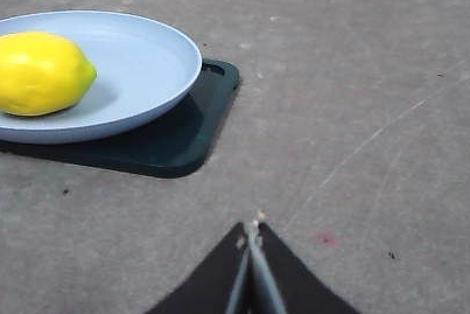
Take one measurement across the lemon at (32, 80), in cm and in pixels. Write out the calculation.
Real span ≈ 5.7 cm
Edge pixels: (32, 32), (32, 114)
Apparent span = 114 - 32 = 82 px
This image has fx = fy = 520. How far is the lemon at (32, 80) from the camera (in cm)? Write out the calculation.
Distance from the camera = focal length · real span / apparent span = 520 · 5.7 / 82 = 36.1 cm
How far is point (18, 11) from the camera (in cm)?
55.9
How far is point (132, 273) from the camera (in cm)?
27.5
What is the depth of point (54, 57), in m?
0.351
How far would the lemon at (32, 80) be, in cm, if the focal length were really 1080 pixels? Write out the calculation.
Distance from the camera = focal length · real span / apparent span = 1080 · 5.7 / 82 = 75.1 cm
